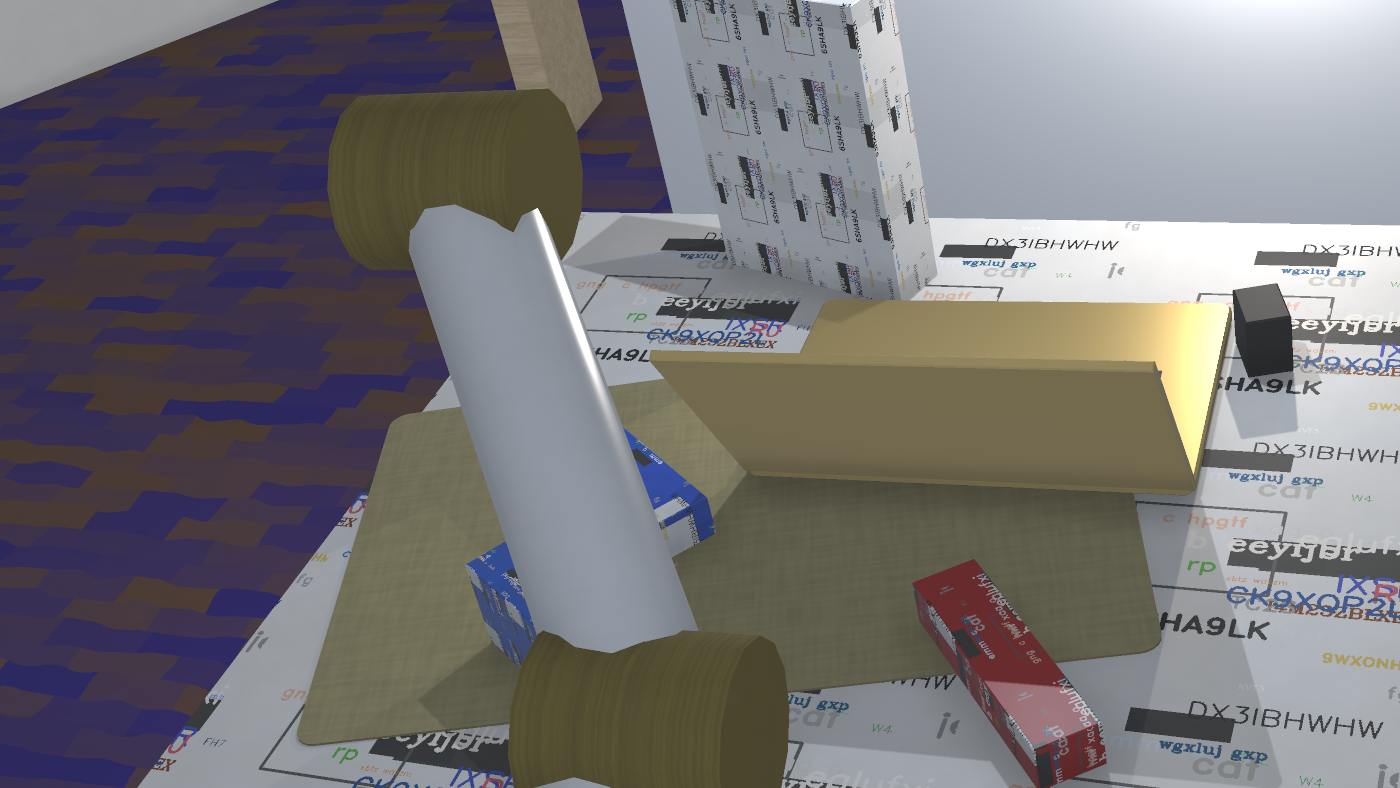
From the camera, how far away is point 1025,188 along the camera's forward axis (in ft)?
6.805

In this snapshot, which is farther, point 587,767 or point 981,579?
point 981,579

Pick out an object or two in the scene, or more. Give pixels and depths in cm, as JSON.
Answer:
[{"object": "block", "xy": [1263, 330], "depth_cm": 154.1}]

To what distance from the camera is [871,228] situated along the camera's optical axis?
1718mm

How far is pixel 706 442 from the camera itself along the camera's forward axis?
1640mm

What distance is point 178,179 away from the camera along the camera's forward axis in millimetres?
3702

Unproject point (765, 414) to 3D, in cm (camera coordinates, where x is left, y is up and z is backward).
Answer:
(-4.8, -1.5, -146.3)

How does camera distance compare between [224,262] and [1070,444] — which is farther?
[224,262]

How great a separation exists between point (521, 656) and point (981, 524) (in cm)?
35.1

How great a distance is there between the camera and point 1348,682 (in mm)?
1287

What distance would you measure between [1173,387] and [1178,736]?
36.0 cm

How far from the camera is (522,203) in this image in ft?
2.896

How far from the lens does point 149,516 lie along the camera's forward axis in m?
2.815

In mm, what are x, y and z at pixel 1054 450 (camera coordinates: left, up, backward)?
(-252, -40, -1430)

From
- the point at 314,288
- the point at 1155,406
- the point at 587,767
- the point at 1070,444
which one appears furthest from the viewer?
the point at 314,288

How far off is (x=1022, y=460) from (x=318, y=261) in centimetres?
207.9

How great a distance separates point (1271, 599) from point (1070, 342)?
0.335 metres

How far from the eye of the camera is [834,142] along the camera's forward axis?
5.536 ft
